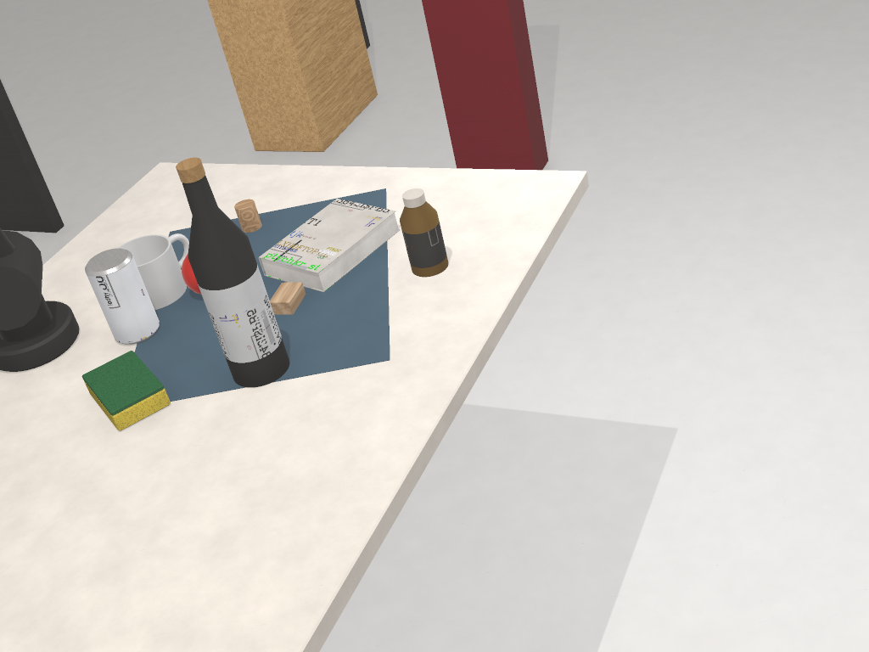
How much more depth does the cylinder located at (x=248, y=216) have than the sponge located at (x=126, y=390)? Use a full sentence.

The front-to-back separation from the sponge located at (x=126, y=390) back to the cylinder located at (x=248, y=216) is 0.33 meters.

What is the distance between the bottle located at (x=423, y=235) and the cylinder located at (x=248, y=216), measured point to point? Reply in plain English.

Straight-line distance, the bottle located at (x=423, y=235) to the cylinder located at (x=248, y=216): 0.36 meters.

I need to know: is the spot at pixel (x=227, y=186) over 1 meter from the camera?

yes

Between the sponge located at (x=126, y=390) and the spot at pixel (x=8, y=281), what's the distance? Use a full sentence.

The distance of the sponge located at (x=126, y=390) from the spot at pixel (x=8, y=281) is about 0.24 meters.

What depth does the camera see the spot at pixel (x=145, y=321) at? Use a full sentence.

The picture puts the spot at pixel (x=145, y=321) at a depth of 1.60 meters.

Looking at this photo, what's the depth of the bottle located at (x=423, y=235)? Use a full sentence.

From the look of it, the bottle located at (x=423, y=235) is 1.57 meters from the camera.

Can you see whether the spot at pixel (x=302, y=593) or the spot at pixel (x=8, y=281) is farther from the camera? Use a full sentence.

When the spot at pixel (x=302, y=593) and the spot at pixel (x=8, y=281) are compared by camera distance, the farther is the spot at pixel (x=8, y=281).

